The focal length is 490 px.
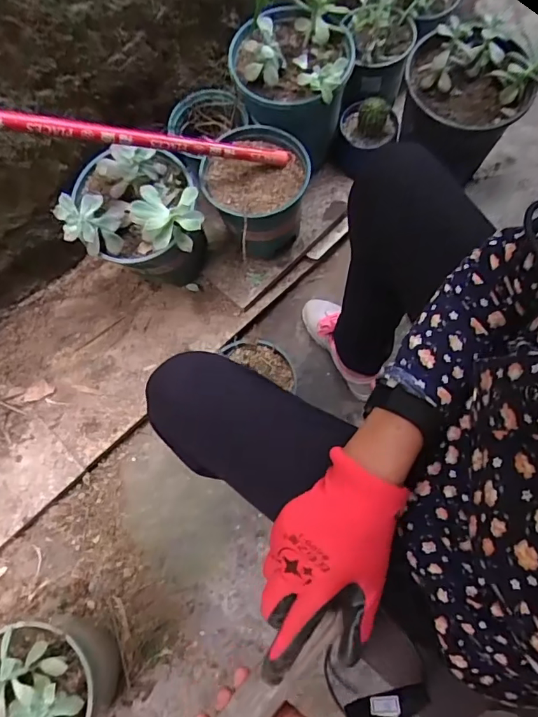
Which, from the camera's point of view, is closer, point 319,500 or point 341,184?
point 319,500

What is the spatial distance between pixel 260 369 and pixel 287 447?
32.1cm

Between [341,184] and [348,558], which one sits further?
[341,184]

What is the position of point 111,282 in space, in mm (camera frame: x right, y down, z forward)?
(-312, -151, 982)

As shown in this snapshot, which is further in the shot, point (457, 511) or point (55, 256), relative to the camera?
point (55, 256)

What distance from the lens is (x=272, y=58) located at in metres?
0.739

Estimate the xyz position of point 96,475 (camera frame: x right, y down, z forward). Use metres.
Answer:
(-0.322, 0.219, 0.919)

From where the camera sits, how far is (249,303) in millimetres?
954

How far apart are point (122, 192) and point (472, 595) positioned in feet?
2.402

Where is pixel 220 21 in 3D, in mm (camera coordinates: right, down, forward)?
(-76, -528, 774)

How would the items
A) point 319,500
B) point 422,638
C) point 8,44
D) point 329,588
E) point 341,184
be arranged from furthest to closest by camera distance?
point 341,184, point 8,44, point 422,638, point 319,500, point 329,588

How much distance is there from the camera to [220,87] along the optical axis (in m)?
0.858

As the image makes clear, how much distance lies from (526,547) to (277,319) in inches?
29.28

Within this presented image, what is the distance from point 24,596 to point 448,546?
0.770 m

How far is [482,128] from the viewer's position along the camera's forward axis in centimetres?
80.7

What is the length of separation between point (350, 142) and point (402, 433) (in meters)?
0.687

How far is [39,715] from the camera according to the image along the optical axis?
58.7 cm

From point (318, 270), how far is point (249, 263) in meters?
0.143

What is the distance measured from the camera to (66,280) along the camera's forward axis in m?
0.985

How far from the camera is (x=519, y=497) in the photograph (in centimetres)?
28.8

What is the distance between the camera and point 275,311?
0.986 m

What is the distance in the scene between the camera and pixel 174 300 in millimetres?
977

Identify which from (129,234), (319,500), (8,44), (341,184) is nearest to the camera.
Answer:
(319,500)
